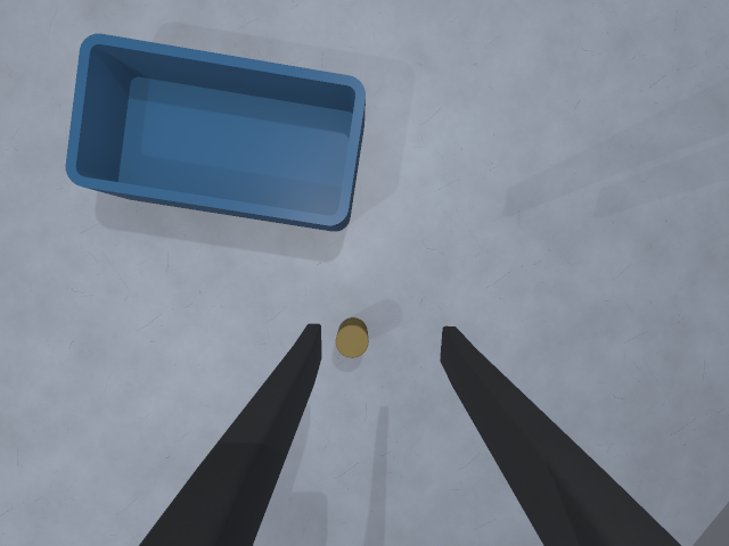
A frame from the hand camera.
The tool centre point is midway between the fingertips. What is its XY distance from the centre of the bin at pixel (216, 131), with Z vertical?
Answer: 0.20 metres
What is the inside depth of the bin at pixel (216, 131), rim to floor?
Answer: 0.04 metres
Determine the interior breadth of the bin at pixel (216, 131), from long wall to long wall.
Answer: 0.11 metres
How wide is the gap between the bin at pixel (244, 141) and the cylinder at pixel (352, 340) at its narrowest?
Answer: 0.09 metres
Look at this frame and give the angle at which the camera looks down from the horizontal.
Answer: 88°
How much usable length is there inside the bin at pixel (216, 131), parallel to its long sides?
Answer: 0.22 metres
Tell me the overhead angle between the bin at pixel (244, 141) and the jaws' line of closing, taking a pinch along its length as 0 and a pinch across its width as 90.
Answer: 8°
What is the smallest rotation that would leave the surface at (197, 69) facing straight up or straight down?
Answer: 90°
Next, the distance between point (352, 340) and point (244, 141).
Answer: 0.22 metres
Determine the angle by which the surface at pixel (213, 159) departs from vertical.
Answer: 90°
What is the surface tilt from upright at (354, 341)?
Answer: 90°
